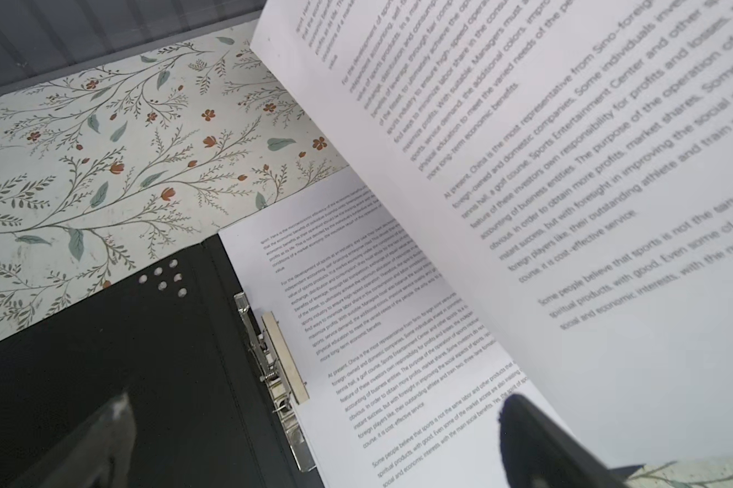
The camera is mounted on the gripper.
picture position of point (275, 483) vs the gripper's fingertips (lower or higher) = Lower.
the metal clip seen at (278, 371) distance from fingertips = 0.21m.
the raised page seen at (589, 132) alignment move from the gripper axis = 0.10m to the right, 0.05m up.
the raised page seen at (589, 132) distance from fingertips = 0.13m.
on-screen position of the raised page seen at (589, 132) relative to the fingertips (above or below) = Above.
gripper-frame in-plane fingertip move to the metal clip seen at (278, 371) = 0.03m to the left, 0.15m down.
